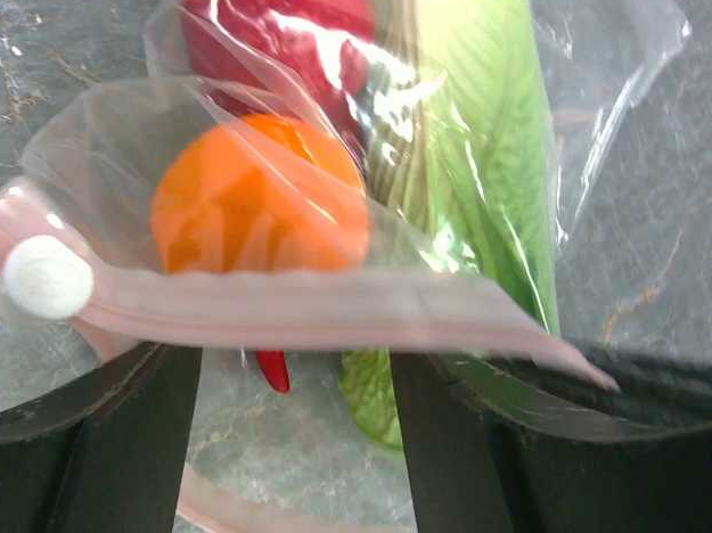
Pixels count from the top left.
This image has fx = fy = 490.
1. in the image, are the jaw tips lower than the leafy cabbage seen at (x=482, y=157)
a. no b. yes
b.
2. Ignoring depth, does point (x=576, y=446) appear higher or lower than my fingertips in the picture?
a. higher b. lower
b.
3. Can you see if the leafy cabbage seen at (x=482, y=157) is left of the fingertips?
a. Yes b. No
b.
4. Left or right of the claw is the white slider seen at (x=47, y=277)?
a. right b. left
b.
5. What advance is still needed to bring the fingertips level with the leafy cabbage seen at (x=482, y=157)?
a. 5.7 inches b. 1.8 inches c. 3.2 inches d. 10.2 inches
c.
